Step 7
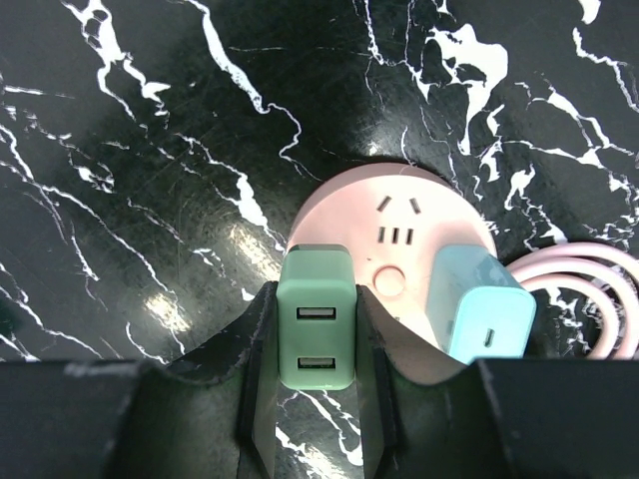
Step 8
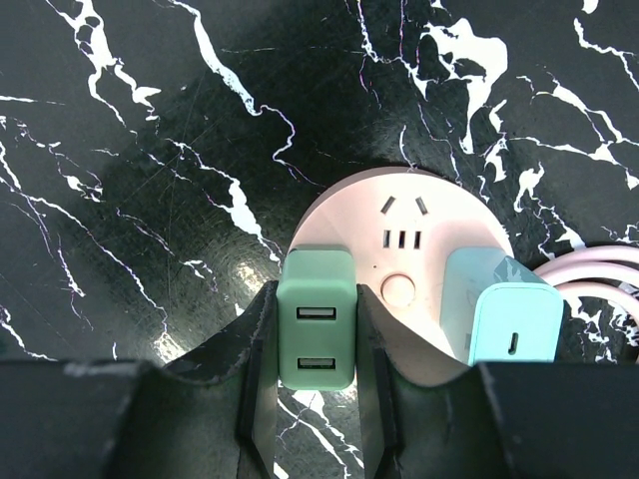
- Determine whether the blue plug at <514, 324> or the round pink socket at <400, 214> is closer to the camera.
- the blue plug
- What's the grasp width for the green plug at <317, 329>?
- 21 mm
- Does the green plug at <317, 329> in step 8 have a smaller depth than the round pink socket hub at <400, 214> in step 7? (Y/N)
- Y
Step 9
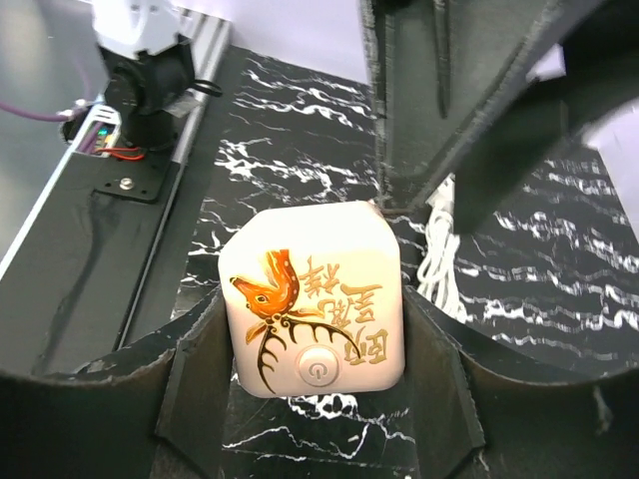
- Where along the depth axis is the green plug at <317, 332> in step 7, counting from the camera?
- 122 mm
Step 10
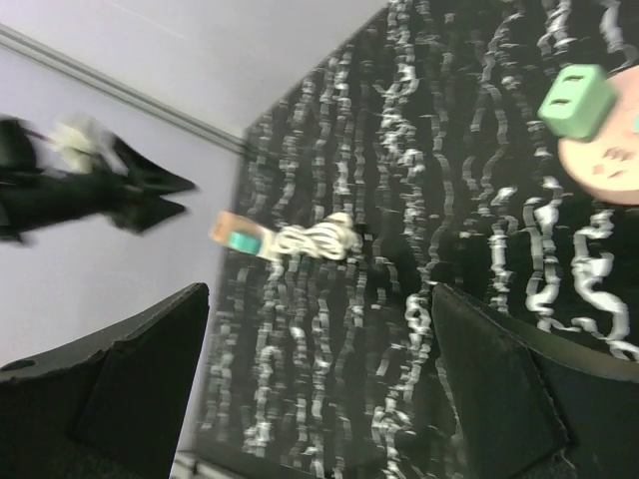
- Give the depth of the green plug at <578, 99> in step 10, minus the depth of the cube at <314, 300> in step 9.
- 151 mm
